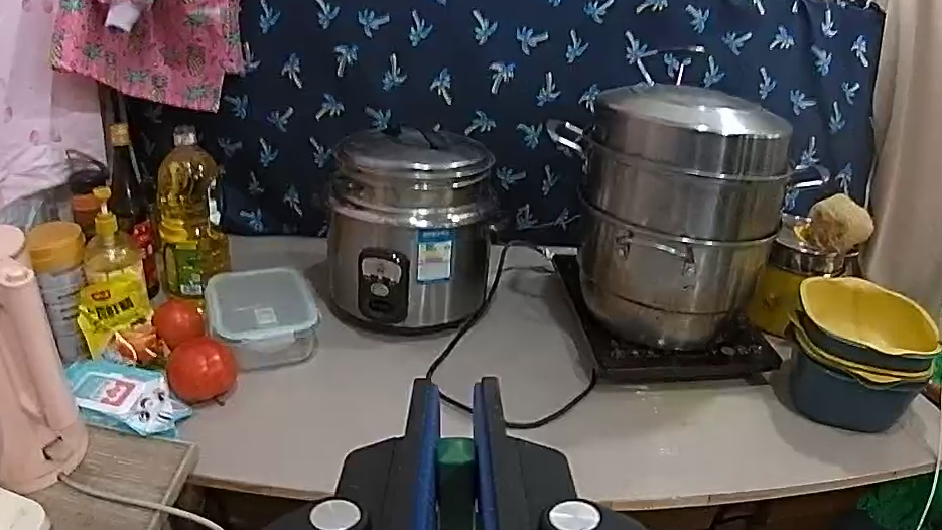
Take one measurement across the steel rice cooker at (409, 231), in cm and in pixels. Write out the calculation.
Physical span ≈ 22.9 cm
Edges: (328, 223), (489, 239)
Span in pixels = √((489 − 328)² + (239 − 223)²) = 162 px
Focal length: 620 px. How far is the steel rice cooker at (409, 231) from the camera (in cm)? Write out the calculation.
Distance from the camera = focal length × physical span ÷ span in pixels = 620 × 22.9 ÷ 162 = 87.6 cm
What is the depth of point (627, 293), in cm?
79.0
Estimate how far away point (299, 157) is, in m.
1.12
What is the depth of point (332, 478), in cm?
61.5
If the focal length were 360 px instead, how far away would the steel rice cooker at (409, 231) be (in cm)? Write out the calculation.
Distance from the camera = focal length × physical span ÷ span in pixels = 360 × 22.9 ÷ 162 = 50.9 cm
